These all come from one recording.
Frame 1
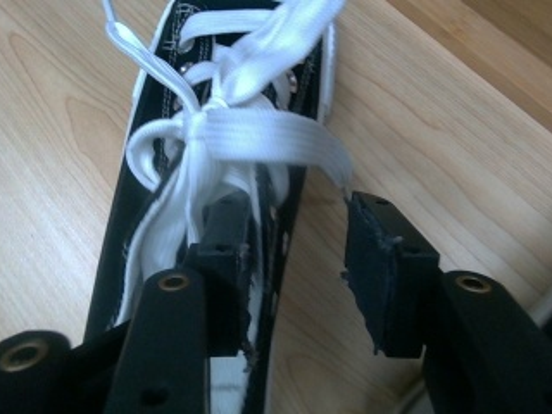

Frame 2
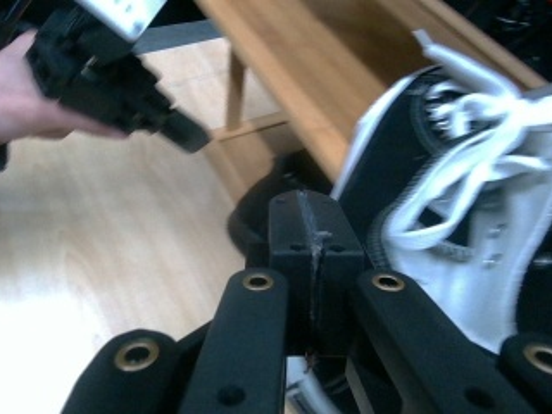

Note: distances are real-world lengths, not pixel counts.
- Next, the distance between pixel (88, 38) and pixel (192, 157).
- 229 millimetres
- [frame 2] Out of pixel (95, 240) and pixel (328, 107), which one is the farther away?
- pixel (95, 240)
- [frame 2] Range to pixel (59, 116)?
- 268 millimetres
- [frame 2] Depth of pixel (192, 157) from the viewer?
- 458 millimetres
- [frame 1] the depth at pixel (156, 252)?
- 97 millimetres
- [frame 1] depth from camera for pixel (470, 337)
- 60 millimetres
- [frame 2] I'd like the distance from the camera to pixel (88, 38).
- 234 millimetres
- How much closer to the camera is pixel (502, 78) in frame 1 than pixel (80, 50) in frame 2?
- 51 millimetres
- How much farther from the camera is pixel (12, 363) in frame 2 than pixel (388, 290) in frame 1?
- 227 millimetres
